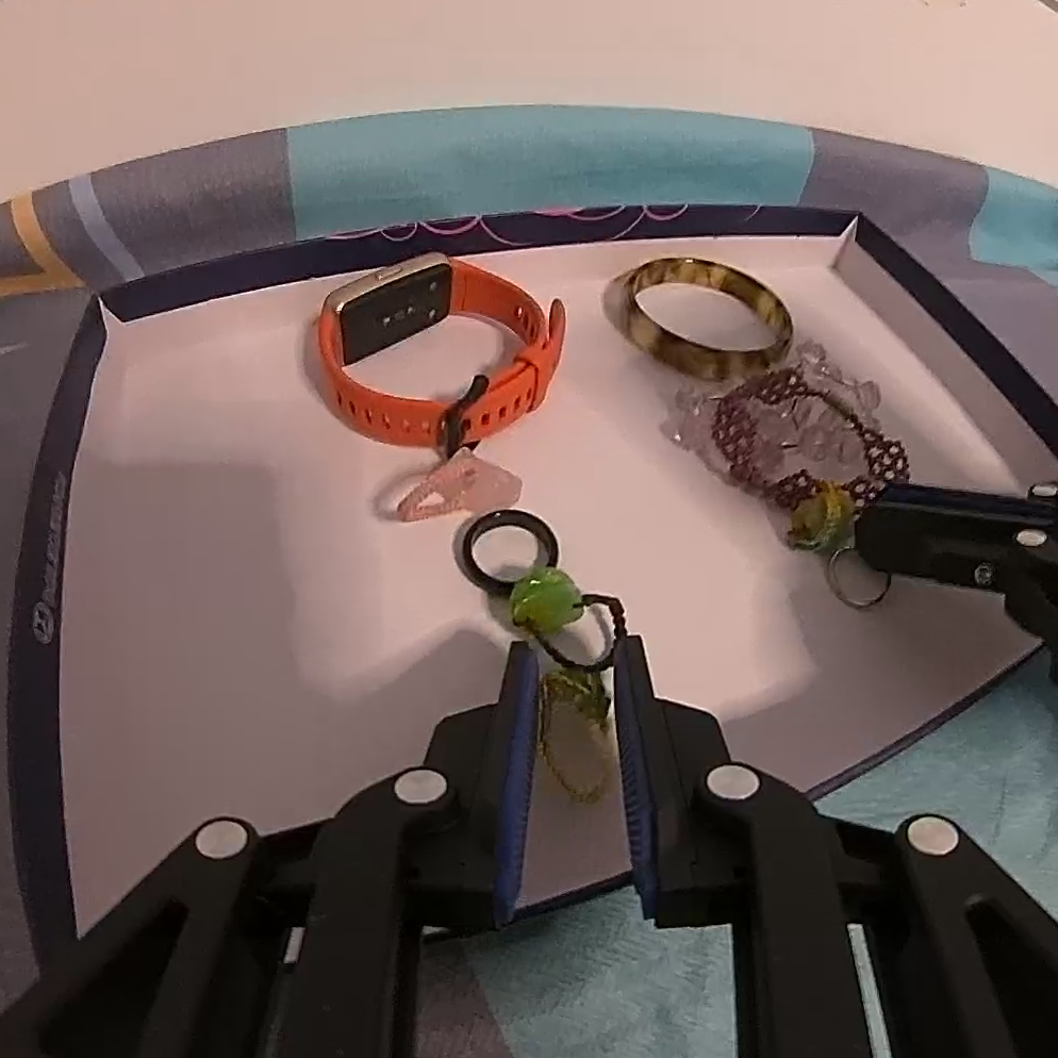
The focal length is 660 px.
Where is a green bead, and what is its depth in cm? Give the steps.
Location: (542, 600)
Edges: (513, 622), (572, 582)
Span in the image = sqrt((572 - 513)^2 + (622 - 582)^2) = 71 px
Real span ≈ 1.5 cm
Distance from the camera = focal length * real span / span in the image = 660 * 1.5 / 71 = 13.9 cm
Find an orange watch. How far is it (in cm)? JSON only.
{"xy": [387, 307], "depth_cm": 18.3}
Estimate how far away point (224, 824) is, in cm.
6.6
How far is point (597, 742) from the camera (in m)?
0.124
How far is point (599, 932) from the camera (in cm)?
10.4
